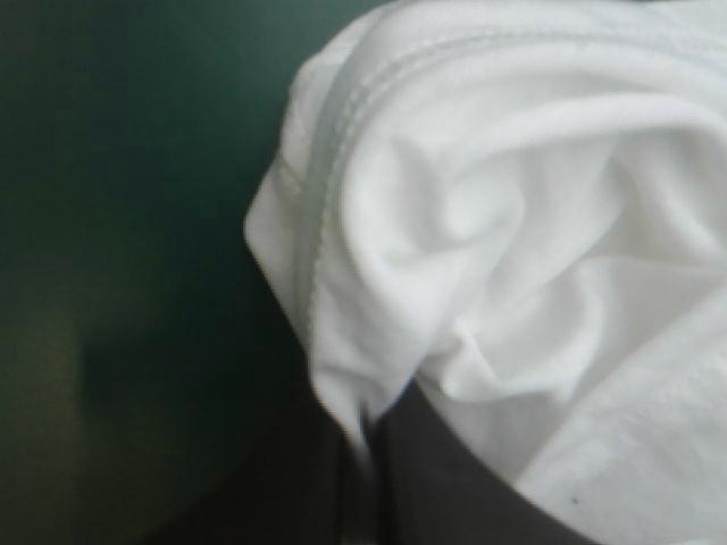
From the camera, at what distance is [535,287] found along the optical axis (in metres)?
0.117

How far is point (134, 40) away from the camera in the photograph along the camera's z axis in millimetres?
110

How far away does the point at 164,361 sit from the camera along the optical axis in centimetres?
11.8

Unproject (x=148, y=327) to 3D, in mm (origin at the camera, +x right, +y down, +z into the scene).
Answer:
(-43, 17, 117)

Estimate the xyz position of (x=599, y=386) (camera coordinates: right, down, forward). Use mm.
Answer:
(50, 29, 117)

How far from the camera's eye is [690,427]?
4.69 inches

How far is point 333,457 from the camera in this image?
7.8 centimetres

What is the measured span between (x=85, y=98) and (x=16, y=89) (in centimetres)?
1.3

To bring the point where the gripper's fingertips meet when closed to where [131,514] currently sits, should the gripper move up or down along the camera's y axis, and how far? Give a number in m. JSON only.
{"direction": "down", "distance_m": 0.026}

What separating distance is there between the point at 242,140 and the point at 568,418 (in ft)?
0.286

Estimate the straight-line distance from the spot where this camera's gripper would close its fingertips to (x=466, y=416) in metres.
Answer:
0.021

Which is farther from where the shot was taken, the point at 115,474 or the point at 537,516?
the point at 115,474

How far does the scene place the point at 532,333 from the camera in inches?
4.56

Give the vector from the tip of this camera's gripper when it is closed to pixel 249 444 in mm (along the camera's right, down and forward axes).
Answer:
(-25, 11, 1)

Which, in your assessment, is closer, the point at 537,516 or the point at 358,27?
the point at 537,516

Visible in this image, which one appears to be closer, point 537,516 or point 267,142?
point 537,516

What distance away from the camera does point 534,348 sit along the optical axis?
11.5 cm

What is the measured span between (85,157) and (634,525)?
137mm

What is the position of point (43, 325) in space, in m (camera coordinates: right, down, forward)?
(-0.064, 0.016, 0.115)

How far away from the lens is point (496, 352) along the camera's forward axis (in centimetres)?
11.4

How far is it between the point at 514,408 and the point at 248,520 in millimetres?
68

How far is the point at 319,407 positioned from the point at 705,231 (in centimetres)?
8.6

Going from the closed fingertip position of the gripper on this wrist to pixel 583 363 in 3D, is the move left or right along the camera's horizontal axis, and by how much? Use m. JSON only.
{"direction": "right", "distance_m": 0.045}

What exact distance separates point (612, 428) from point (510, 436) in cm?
2.3

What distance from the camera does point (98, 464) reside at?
11.9 cm
